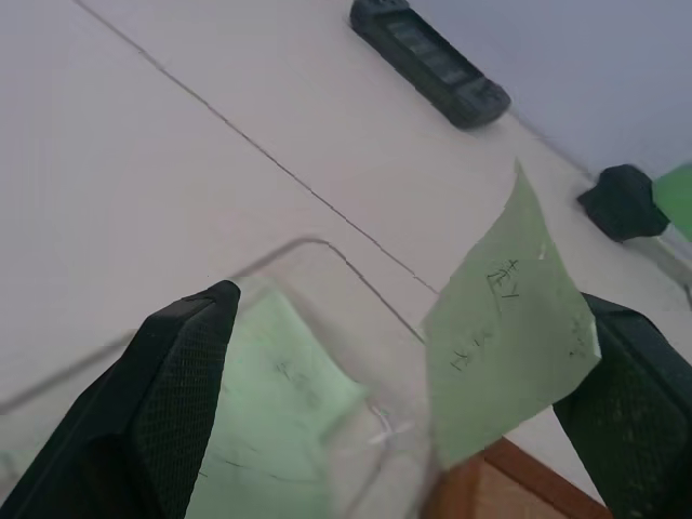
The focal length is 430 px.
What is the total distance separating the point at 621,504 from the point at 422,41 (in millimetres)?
517

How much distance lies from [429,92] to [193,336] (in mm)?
453

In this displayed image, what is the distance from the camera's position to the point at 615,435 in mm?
69

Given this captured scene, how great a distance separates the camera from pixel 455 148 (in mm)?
434

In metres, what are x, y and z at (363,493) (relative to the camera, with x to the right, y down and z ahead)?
(0.007, 0.102, 0.185)

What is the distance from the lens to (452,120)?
0.464 m

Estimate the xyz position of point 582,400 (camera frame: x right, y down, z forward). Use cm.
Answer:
(4.2, 2.5, 7.6)

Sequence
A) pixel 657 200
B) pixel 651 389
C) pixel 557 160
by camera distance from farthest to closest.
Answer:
pixel 557 160 > pixel 657 200 > pixel 651 389

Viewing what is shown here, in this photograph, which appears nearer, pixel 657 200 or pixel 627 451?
pixel 627 451

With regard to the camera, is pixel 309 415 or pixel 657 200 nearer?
pixel 309 415

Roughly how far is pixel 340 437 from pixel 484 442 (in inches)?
4.41

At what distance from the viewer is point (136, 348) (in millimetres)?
67

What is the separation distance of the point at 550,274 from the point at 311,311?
0.530 feet

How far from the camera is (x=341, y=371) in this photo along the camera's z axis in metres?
0.215

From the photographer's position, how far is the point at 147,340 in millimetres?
69

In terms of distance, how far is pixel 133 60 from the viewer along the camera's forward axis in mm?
289

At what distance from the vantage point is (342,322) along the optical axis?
0.765ft

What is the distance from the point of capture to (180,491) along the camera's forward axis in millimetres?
69

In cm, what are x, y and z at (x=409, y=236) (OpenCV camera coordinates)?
(4.4, -1.8, 31.2)

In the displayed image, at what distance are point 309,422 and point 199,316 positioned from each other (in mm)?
131

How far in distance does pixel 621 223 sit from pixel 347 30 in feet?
1.226

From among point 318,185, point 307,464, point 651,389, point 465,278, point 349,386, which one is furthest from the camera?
point 318,185

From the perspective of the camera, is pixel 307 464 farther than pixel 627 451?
Yes
